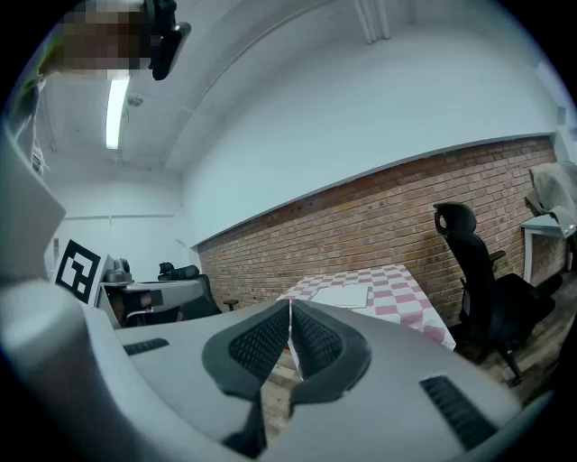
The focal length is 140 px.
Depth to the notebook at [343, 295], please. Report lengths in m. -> Roughly 0.640 meters from the viewpoint.
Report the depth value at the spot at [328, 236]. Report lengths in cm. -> The camera is 108.1 centimeters from the spot at [328, 236].
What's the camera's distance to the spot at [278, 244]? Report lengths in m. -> About 1.338 meters.
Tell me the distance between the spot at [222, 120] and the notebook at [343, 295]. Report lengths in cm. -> About 256.6 centimeters.
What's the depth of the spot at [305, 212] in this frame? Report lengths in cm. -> Somewhere near 117.7 centimeters.
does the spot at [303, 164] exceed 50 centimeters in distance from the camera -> Yes.
